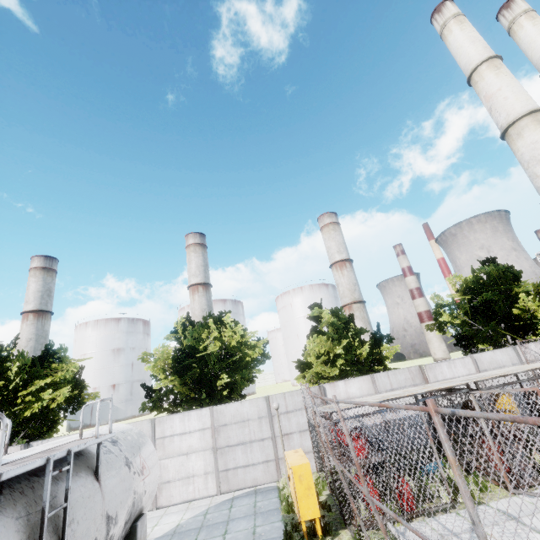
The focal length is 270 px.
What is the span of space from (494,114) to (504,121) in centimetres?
132

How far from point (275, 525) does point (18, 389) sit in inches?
563

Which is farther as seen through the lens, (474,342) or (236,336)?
(474,342)

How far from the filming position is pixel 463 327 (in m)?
19.5

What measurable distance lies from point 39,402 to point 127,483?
11.9 m

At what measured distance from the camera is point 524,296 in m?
17.3

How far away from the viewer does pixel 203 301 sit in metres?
62.7

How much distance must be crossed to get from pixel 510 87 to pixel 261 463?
3013 cm

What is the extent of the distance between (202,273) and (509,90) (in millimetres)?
58481

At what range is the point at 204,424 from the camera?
13570mm

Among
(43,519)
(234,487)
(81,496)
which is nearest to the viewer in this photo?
(43,519)

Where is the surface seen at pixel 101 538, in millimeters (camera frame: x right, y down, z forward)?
(-3429, 5474, 5500)

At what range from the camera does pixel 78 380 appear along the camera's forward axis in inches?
656

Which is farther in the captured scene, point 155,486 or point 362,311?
point 362,311

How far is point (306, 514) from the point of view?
7.61 metres

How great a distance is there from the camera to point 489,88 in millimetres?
21000

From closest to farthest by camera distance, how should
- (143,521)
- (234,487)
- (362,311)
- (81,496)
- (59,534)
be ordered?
(59,534), (81,496), (143,521), (234,487), (362,311)

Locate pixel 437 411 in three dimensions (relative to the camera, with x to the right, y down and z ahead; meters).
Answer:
(1.77, 1.49, 2.85)

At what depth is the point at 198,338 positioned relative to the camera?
18.0 m

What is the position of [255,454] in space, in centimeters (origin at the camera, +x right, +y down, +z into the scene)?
(-72, 897, 1313)

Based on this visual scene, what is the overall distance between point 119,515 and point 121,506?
0.50 ft

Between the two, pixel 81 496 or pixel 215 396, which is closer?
pixel 81 496

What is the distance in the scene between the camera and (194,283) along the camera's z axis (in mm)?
63688
